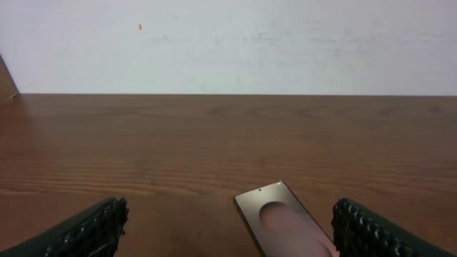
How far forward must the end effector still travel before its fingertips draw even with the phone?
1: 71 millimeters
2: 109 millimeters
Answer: 2
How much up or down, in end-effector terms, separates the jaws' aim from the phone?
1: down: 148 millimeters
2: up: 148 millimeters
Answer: 1
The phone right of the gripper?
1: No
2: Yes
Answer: 2
